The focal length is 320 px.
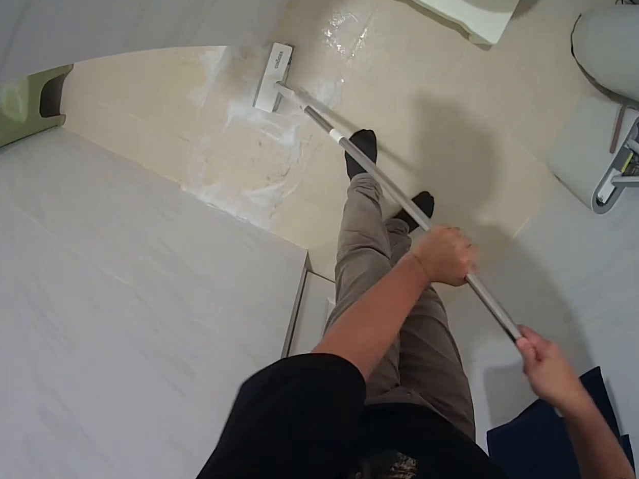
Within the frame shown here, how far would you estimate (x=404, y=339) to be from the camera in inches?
24.66

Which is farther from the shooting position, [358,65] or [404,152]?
[404,152]

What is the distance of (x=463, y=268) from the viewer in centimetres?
45.4

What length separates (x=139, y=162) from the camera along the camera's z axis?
111.2 cm

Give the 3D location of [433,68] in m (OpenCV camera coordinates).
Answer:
(0.352, -0.532, 0.824)

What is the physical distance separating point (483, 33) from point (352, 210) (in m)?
0.631

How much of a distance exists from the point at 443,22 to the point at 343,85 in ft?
1.270

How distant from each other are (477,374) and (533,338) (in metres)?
0.663

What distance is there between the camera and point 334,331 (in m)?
0.353

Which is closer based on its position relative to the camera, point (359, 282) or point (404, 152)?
point (359, 282)

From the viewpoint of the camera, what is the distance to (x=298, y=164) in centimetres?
105.8

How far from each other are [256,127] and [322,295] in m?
0.669

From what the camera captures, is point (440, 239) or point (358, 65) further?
point (358, 65)

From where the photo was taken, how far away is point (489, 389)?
83.2 cm

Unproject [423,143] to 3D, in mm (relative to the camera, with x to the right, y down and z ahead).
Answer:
(344, -316, 966)

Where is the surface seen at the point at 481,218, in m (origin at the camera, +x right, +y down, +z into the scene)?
(0.604, -0.077, 1.063)

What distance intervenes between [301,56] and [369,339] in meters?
0.864

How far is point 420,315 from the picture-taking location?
26.59 inches

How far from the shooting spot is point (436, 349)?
1.988ft

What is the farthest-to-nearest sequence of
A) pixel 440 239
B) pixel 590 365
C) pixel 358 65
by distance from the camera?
pixel 358 65, pixel 590 365, pixel 440 239

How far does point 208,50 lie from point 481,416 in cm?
152.2

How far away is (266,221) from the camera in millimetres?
1207

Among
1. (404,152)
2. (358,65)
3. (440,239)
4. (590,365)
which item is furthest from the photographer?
(404,152)
